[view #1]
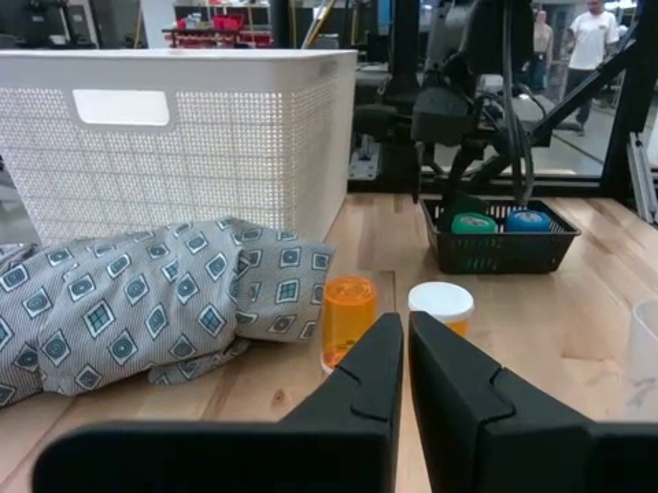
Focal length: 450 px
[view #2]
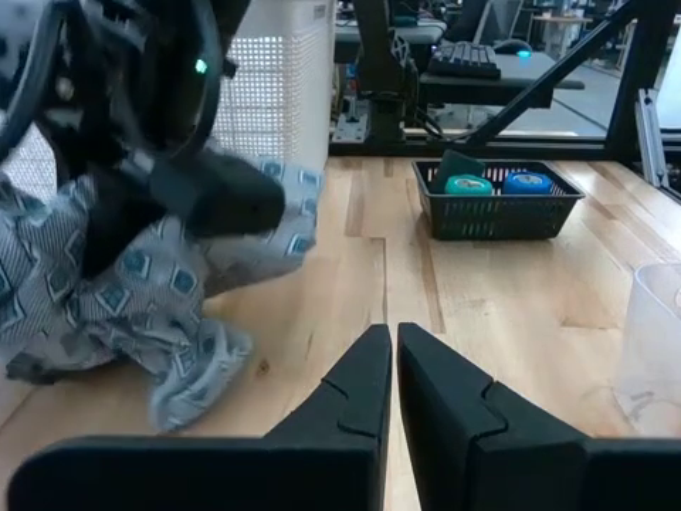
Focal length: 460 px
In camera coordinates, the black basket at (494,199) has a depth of 45.7 centimeters.
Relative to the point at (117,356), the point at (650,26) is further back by 30.4 centimeters.
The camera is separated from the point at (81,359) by 28.7 centimeters.
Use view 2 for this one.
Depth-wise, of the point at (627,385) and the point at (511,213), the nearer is the point at (627,385).
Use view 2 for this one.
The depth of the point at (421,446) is 8.1 centimeters.
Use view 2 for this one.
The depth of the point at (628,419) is 27.3 centimeters.
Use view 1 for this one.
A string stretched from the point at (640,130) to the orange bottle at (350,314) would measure 65.3 centimeters.
